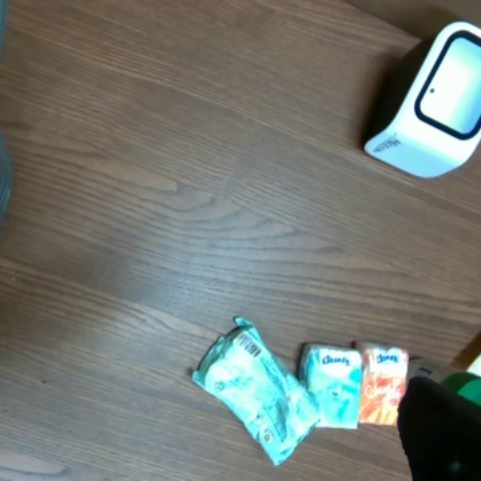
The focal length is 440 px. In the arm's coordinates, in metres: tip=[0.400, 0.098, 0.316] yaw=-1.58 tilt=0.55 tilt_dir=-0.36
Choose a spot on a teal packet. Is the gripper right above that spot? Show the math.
Teal packet: at (241, 373)
Going straight down, the gripper lands at: (119, 296)
Offset right in the picture ≈ 0.113 m
Offset up in the picture ≈ -0.071 m
Picture right, in the arm's axes = (cos(yaw), sin(yaw)) = (cos(-1.58), sin(-1.58)) = (-0.009, -1.000)
Picture up, in the arm's axes = (-sin(yaw), cos(yaw)) = (1.000, -0.009)
Move = offset right * picture right + offset up * picture up = 0.113 * (-0.009, -1.000) + (-0.071) * (1.000, -0.009) = (-0.072, -0.112) m
Goal = tip + move = (0.400, 0.098) + (-0.072, -0.112) = (0.328, -0.014) m
Distance to move = sqrt((-0.072)^2 + (-0.112)^2) = 0.133 m
Lined up (within 0.02 m)? 0.133 >= 0.02, so no
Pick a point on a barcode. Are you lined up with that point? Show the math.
Barcode: at (245, 340)
Going straight down, the gripper lands at: (119, 296)
Offset right in the picture ≈ 0.116 m
Offset up in the picture ≈ -0.040 m
Picture right, in the arm's axes = (cos(yaw), sin(yaw)) = (cos(-1.58), sin(-1.58)) = (-0.009, -1.000)
Picture up, in the arm's axes = (-sin(yaw), cos(yaw)) = (1.000, -0.009)
Move = offset right * picture right + offset up * picture up = 0.116 * (-0.009, -1.000) + (-0.040) * (1.000, -0.009) = (-0.041, -0.116) m
Goal = tip + move = (0.400, 0.098) + (-0.041, -0.116) = (0.359, -0.018) m
Distance to move = sqrt((-0.041)^2 + (-0.116)^2) = 0.123 m
Lined up (within 0.02 m)? 0.123 >= 0.02, so no
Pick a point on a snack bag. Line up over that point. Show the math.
Snack bag: at (384, 360)
Going straight down, the gripper lands at: (119, 296)
Offset right in the picture ≈ 0.259 m
Offset up in the picture ≈ -0.063 m
Picture right, in the arm's axes = (cos(yaw), sin(yaw)) = (cos(-1.58), sin(-1.58)) = (-0.009, -1.000)
Picture up, in the arm's axes = (-sin(yaw), cos(yaw)) = (1.000, -0.009)
Move = offset right * picture right + offset up * picture up = 0.259 * (-0.009, -1.000) + (-0.063) * (1.000, -0.009) = (-0.065, -0.258) m
Goal = tip + move = (0.400, 0.098) + (-0.065, -0.258) = (0.335, -0.160) m
Distance to move = sqrt((-0.065)^2 + (-0.258)^2) = 0.266 m
Lined up to begin with (within 0.02 m)? 0.266 >= 0.02, so no
